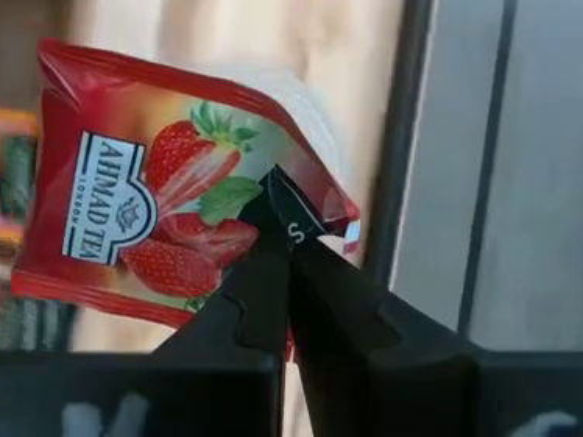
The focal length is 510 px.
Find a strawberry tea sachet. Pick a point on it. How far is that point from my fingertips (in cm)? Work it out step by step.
Where the fingertips would meet: at (286, 246), depth ≈ 10.9 cm
Strawberry tea sachet: at (181, 170), depth ≈ 11.1 cm
Ahead = object depth - fingertip depth = 11.1 - 10.9 = 0.2 cm
Right of the fingertips ≈ -2.3 cm
Down from the fingertips ≈ -1.6 cm
Distance = sqrt(ahead^2 + right^2 + down^2) = sqrt(0.2^2 + (-2.3)^2 + (-1.6)^2) = 2.8 cm
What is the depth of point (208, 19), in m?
0.370
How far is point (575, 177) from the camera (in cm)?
221.5
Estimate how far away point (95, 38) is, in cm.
33.2
